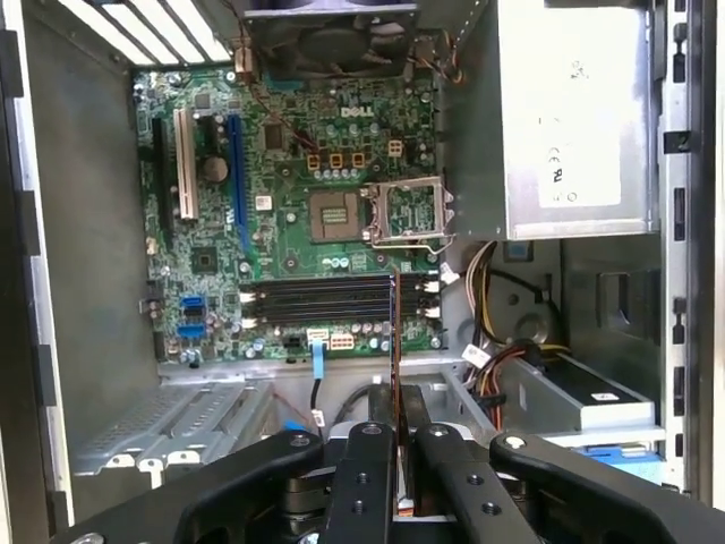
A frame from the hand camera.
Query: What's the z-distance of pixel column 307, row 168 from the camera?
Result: The photo places pixel column 307, row 168 at a depth of 36.9 centimetres.
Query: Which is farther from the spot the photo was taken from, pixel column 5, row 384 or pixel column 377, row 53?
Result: Of pixel column 5, row 384 and pixel column 377, row 53, the one with the larger depth is pixel column 377, row 53.
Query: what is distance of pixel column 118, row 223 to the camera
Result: The depth of pixel column 118, row 223 is 33.5 centimetres.
